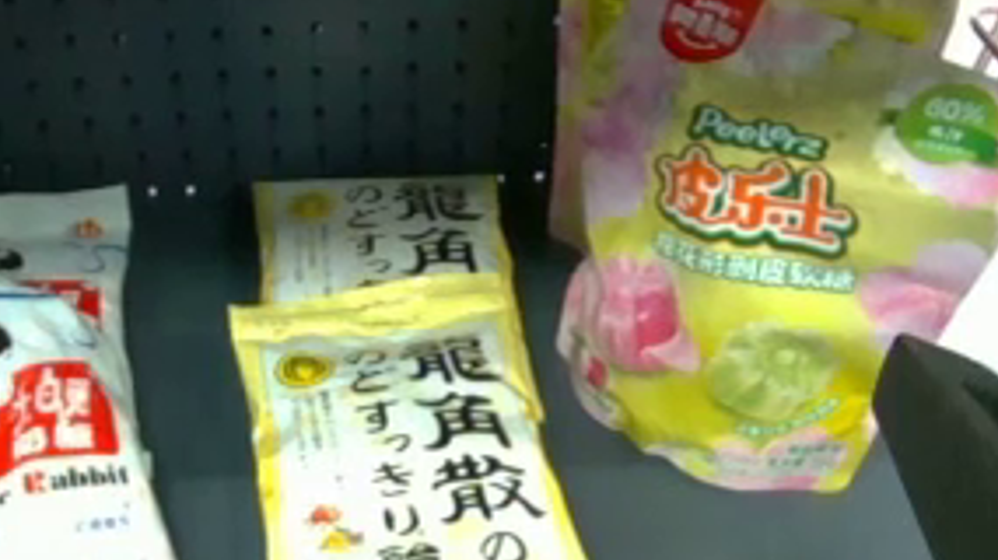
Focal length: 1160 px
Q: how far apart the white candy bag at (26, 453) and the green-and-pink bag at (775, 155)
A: Around 11.5 in.
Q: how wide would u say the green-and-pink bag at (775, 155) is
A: roughly 5.7 in
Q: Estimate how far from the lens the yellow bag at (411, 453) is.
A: About 18.4 in.
